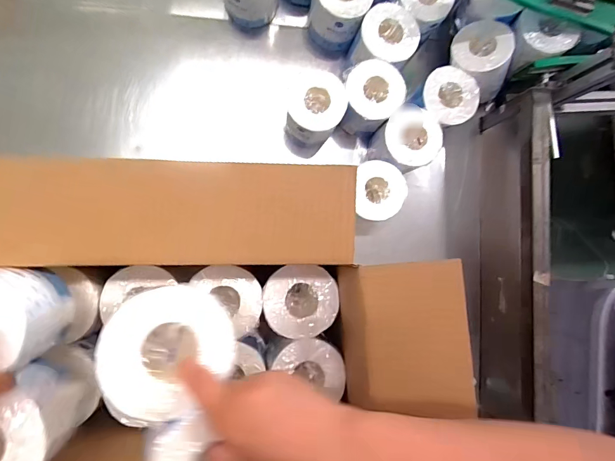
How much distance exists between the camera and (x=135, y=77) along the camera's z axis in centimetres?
69.1

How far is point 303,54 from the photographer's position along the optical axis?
0.772m

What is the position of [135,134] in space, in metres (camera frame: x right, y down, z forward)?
(-0.313, -0.175, 0.702)

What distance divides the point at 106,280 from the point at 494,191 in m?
0.687

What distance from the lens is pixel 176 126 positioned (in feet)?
2.379

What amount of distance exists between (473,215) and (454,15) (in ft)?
1.315

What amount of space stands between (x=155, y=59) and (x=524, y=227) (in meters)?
0.706

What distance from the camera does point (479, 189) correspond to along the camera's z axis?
2.509ft

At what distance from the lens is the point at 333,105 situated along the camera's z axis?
2.042ft

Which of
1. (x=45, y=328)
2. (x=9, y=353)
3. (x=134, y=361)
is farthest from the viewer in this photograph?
(x=45, y=328)

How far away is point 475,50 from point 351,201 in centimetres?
45.6

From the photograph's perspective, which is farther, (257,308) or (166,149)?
(166,149)

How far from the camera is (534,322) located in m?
0.614

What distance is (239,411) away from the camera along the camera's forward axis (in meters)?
0.248

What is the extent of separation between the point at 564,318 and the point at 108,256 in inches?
44.09

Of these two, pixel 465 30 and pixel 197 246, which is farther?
pixel 465 30

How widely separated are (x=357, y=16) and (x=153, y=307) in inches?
22.39

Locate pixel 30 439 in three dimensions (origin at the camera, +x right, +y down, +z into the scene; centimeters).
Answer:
(-22.6, 17.0, 31.4)

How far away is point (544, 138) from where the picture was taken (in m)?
0.619

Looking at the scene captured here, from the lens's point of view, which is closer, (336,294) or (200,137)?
(336,294)

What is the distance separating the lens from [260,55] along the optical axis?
2.433ft

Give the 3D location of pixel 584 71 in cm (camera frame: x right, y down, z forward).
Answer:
(44.8, -25.7, 62.3)

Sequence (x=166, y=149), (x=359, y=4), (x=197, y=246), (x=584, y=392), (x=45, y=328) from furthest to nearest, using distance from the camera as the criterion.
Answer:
(x=584, y=392) → (x=166, y=149) → (x=359, y=4) → (x=197, y=246) → (x=45, y=328)
